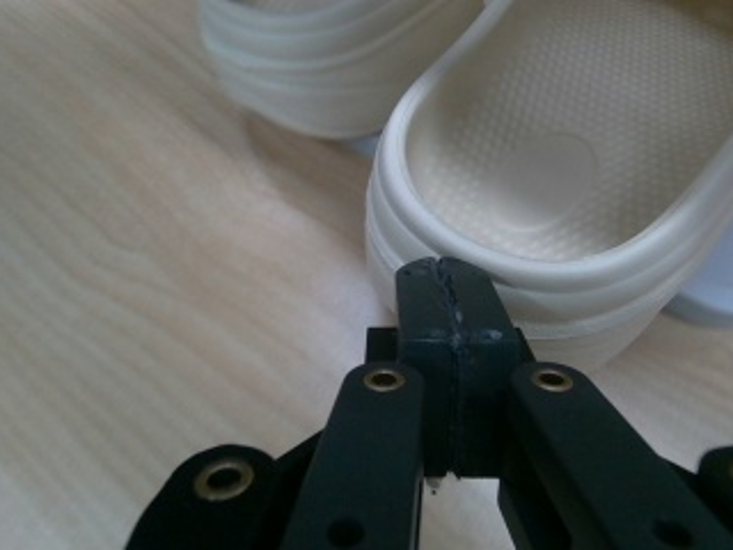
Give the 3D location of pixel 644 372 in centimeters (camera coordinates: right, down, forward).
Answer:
(8.9, 3.1, 15.3)

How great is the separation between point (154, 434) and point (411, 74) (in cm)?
14.8

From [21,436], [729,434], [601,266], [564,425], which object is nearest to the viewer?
[564,425]

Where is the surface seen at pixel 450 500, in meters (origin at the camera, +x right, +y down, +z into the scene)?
(0.024, 0.066, 0.143)

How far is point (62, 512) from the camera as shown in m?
0.155

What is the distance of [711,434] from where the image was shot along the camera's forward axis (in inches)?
5.60

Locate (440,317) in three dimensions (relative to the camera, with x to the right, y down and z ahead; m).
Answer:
(0.013, 0.007, 0.084)

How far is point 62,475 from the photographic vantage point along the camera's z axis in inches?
6.29

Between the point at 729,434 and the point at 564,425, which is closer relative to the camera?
the point at 564,425

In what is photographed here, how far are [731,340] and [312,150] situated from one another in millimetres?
168

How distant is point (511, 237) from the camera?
125 mm

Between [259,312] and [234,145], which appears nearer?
[259,312]

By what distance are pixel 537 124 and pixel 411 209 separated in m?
0.064

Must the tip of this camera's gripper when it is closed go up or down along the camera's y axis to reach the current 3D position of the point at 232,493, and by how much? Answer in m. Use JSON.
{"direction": "down", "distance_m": 0.018}

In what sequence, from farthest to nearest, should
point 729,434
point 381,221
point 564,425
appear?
point 729,434 > point 381,221 > point 564,425

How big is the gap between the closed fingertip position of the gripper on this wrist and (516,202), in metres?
0.041

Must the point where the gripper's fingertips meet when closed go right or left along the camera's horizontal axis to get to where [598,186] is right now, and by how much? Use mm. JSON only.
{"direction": "right", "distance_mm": 47}

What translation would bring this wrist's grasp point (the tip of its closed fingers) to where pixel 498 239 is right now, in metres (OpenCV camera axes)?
(0.017, -0.015, 0.013)

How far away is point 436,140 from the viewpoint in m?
0.135

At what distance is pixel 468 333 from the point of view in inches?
3.06

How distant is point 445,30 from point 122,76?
0.516ft

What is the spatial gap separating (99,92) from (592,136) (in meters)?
0.216

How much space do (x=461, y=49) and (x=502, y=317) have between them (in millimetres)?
84

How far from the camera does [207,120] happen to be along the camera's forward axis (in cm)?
22.2

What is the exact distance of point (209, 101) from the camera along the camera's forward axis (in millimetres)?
227

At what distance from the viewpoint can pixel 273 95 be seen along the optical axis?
170 millimetres
